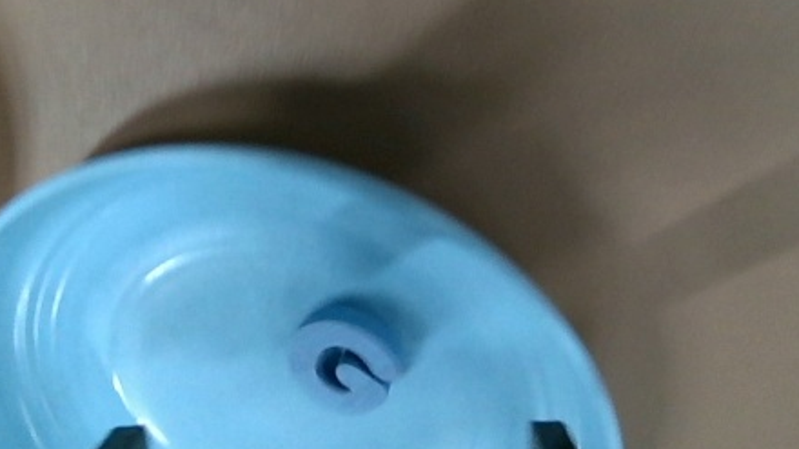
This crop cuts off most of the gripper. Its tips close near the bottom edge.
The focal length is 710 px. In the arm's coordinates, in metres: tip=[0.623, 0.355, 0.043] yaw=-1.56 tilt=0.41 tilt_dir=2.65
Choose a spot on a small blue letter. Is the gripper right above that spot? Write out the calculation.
Small blue letter: at (345, 359)
Where the gripper would land: (370, 356)
Offset right in the image ≈ -0.007 m
Offset up in the image ≈ -0.003 m
Image right, in the arm's axes = (cos(yaw), sin(yaw)) = (cos(-1.56), sin(-1.56)) = (0.011, -1.000)
Image up, in the arm's axes = (-sin(yaw), cos(yaw)) = (1.000, 0.011)
Move = offset right × image right + offset up × image up = -0.007 × (0.011, -1.000) + (-0.003) × (1.000, 0.011) = (-0.003, 0.007) m
Goal = tip + move = (0.623, 0.355) + (-0.003, 0.007) = (0.620, 0.362) m
Distance to move = √((-0.003)² + 0.007²) = 0.008 m
Lined up (within 0.02 m)? 0.008 < 0.02, so yes
